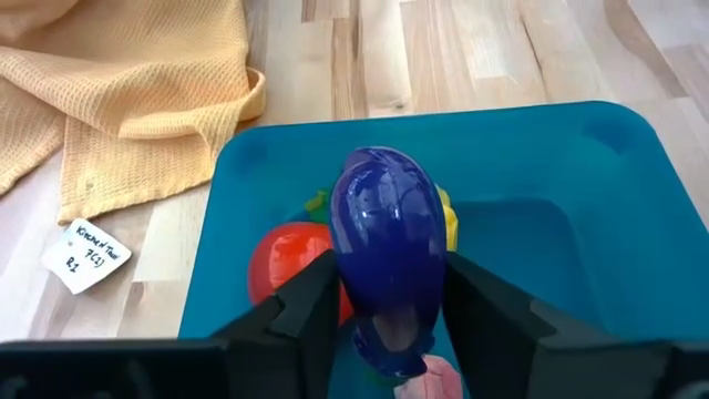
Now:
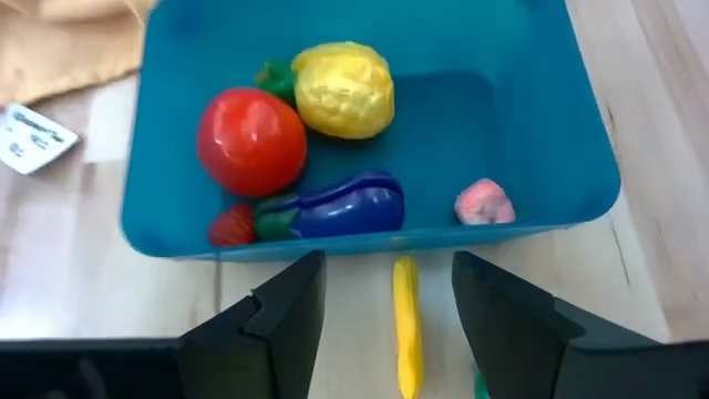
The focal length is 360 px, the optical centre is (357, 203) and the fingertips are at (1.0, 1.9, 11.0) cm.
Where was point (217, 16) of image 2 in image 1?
[284, 151]
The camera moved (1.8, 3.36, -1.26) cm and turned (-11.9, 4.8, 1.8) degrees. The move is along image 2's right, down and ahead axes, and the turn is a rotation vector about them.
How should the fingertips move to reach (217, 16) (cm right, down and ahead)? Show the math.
Match in image 1: (284, 151)
Lens distortion: small
Without the rotation = (284, 151) rotated by (11.9, -4.8, -1.8) degrees = (244, 72)
Shift in y = 72 - 16 = 56 px
Pixels from centre = 72 - 203 = -131 px
Depth = (focal length × move down - pixels from centre × move ahead) / shift = (360 × 3.36 - (-131) × (-1.26)) / 56 = (1209.6 - 165.06) / 56 = 1044.54 / 56 = 18.7 cm
Right of the camera ≈ -7.3 cm
Down from the camera ≈ -9.9 cm
Offset = (right, down, depth) - fingertips = (-7.3, -9.9, 18.7) - (1.0, 1.9, 11.0) = (-8.3, -11.8, 7.7) cm
Between the fingers? no
